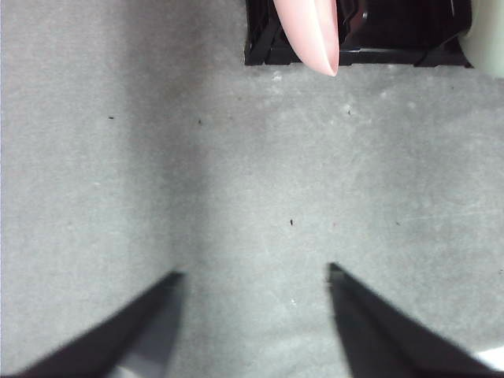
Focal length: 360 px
end effector to the pink plate at column 308, row 31 axial - 13 centimetres.
lateral move to align with the pink plate at column 308, row 31 - 3 centimetres right.
vertical end effector jog to the pink plate at column 308, row 31 in wrist frame - 8 centimetres up.
